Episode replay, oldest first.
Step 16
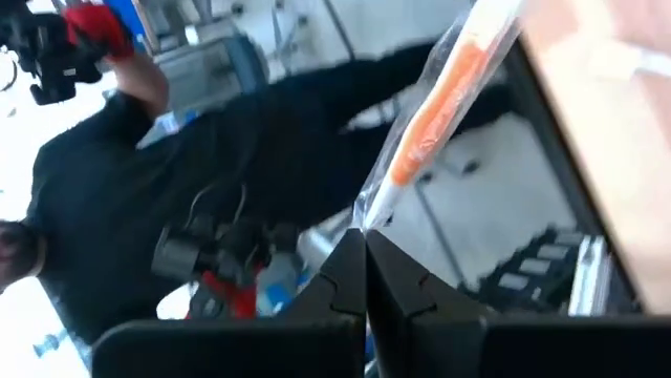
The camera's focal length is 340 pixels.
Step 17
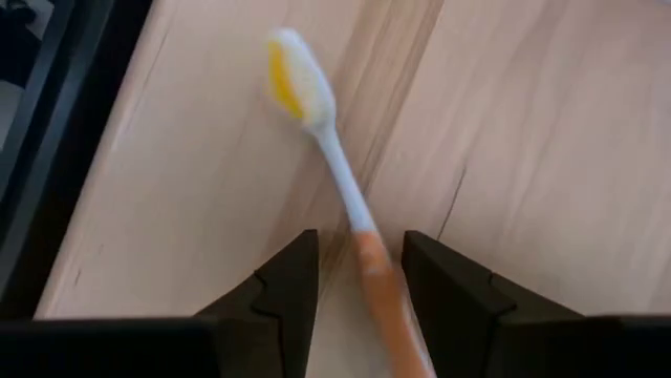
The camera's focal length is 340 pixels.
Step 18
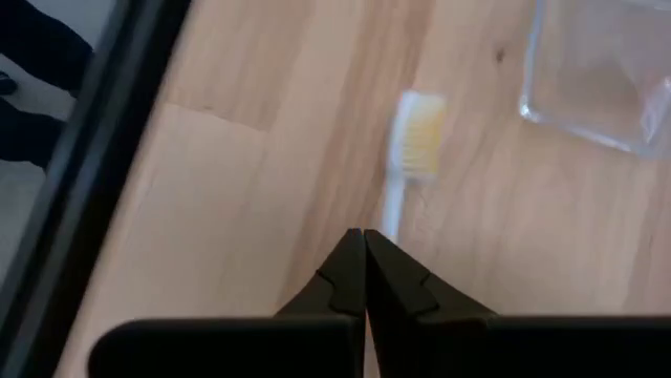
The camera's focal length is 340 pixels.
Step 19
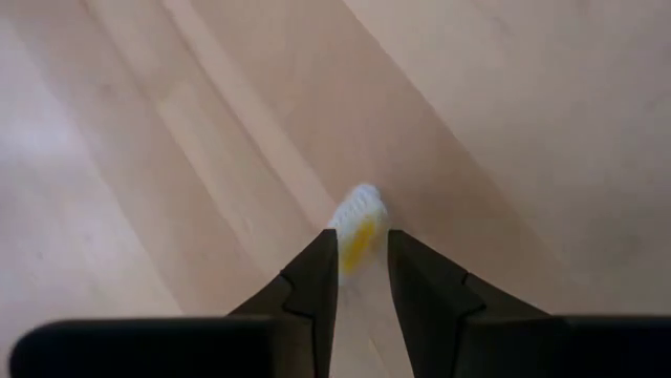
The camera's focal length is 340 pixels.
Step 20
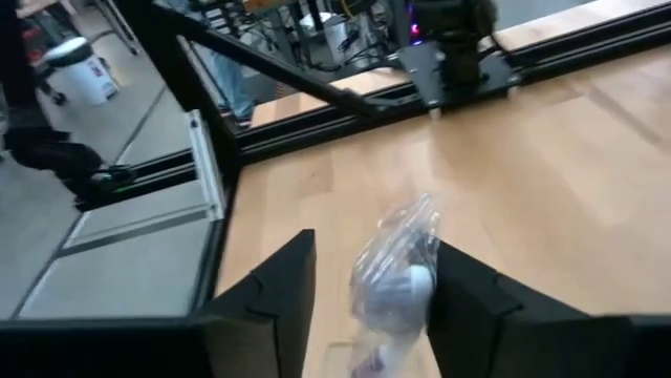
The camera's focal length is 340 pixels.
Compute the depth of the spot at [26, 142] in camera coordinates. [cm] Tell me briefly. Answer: Estimated at 46.2 cm.
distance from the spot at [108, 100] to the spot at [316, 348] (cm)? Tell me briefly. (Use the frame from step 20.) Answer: That's roughly 433.3 cm.
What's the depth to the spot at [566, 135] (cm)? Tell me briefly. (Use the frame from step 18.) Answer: Depth: 12.1 cm.
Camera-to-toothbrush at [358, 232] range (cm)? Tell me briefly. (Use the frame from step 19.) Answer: The depth is 12.2 cm.
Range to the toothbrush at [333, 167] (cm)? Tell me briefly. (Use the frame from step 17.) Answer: Its depth is about 9.8 cm.
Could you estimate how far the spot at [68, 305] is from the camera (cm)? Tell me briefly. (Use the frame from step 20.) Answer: Roughly 155.5 cm.
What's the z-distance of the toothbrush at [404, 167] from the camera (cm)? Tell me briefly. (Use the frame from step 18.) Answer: The camera is 12.1 cm from the toothbrush at [404, 167].
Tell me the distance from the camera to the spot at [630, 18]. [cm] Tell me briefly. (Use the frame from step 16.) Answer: 23.1 cm or so.
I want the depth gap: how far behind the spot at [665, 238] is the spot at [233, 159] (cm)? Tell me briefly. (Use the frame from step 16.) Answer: Roughly 36.9 cm.
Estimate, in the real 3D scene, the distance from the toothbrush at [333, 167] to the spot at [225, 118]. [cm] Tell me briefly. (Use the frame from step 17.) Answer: Somewhere around 3.7 cm.
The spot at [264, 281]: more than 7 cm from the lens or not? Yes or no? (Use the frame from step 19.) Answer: Yes
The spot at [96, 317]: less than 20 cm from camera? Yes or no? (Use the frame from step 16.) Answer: No
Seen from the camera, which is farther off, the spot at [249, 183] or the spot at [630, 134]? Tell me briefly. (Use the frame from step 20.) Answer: The spot at [249, 183] sits farther back.
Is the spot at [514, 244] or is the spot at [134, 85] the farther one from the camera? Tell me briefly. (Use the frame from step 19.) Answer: The more distant is the spot at [134, 85].
